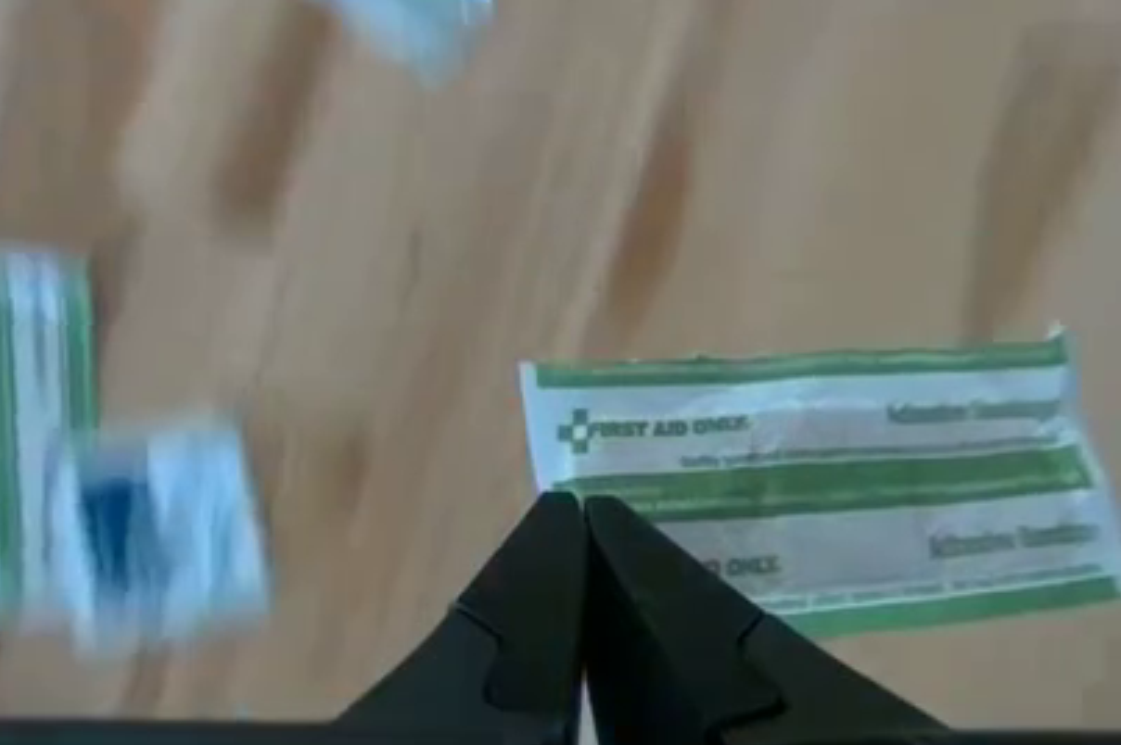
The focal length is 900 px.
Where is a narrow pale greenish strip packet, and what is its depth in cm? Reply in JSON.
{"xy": [18, 287], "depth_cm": 23.7}
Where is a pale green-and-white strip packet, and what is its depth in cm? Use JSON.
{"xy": [933, 501], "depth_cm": 25.7}
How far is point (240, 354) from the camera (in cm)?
24.2
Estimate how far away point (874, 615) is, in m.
0.256
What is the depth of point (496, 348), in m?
0.247
